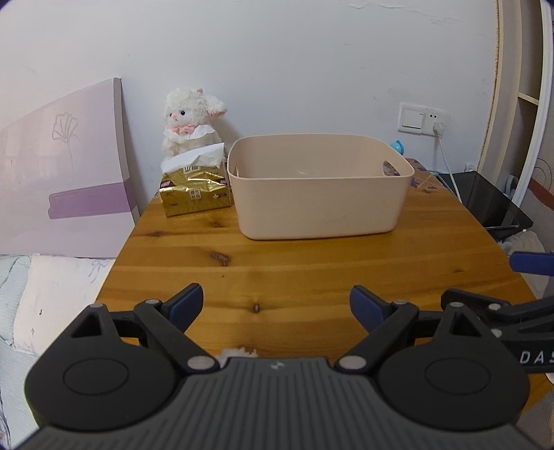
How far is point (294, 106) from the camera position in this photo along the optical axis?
0.636 metres

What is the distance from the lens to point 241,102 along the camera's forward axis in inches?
24.52

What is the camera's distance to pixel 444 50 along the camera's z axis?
51.3 centimetres

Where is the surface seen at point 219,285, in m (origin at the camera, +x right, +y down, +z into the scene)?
(-0.083, 0.084, 0.348)

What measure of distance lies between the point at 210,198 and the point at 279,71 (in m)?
0.380

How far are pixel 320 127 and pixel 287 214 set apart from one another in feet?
1.341

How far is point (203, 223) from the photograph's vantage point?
46.6 centimetres

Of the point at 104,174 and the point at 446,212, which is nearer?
the point at 446,212

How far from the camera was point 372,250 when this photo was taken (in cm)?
39.8

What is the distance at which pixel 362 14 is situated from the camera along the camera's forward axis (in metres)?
0.476

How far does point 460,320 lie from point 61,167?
914 mm

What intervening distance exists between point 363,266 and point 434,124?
0.598 meters

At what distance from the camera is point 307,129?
67.7 centimetres

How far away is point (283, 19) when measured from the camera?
1.610 ft

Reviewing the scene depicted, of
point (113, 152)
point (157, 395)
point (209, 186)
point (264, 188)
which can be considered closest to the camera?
point (157, 395)

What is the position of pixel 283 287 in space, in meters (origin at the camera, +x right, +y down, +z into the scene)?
(0.008, 0.085, 0.343)

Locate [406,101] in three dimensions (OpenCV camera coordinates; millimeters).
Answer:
(376, -361, 625)

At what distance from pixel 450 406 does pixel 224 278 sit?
343 mm

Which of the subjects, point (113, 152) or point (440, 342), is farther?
point (113, 152)

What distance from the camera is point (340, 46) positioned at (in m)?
0.536

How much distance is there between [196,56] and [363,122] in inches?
19.20

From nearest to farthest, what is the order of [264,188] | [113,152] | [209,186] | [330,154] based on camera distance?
[264,188]
[209,186]
[330,154]
[113,152]

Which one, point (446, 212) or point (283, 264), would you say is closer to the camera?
point (283, 264)
